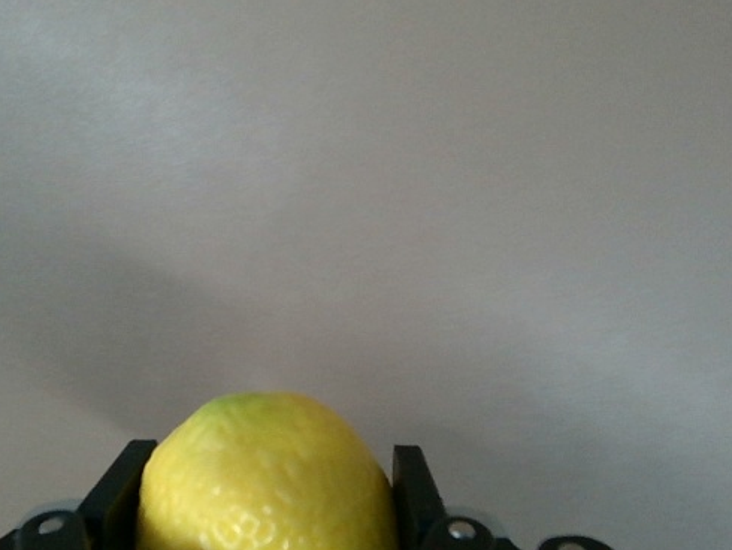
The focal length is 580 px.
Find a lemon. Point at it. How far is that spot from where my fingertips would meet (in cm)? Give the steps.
Where the fingertips would meet: pixel (274, 485), depth ≈ 16.4 cm
Lemon: pixel (268, 520), depth ≈ 11.3 cm
Forward = object depth − fingertip depth = 11.3 − 16.4 = -5.1 cm
Right of the fingertips ≈ 0.2 cm
Down from the fingertips ≈ -1.3 cm
Distance = √(forward² + right² + down²) = √((-5.1)² + 0.2² + (-1.3)²) = 5.3 cm
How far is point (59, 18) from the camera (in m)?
0.268
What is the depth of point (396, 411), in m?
0.273
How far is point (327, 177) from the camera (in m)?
0.270
